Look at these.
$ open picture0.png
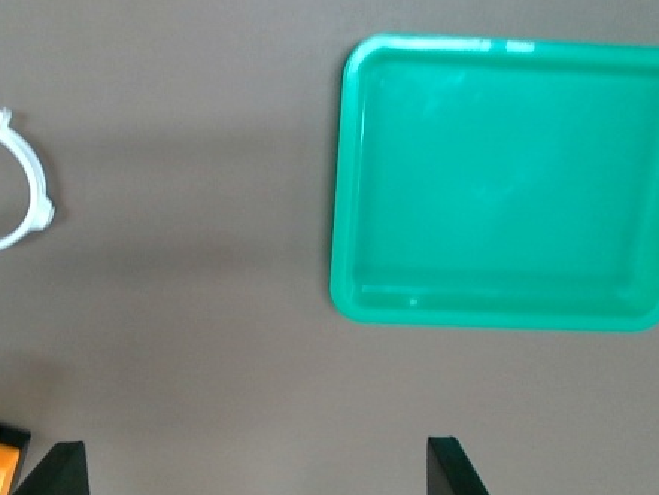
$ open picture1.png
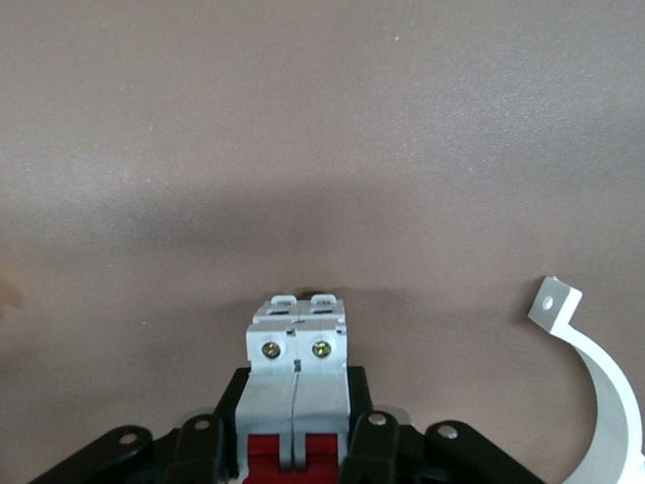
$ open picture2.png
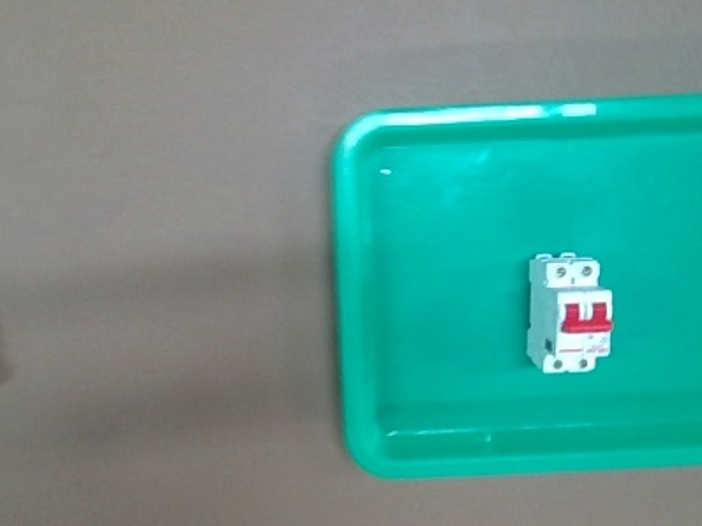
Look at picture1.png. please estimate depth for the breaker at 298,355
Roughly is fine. Its depth is about 14 cm.
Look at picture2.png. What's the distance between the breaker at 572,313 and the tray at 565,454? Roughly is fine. Close to 12 cm.
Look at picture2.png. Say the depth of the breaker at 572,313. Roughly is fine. It's 45 cm away.
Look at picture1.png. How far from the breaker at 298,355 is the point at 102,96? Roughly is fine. Roughly 14 cm.
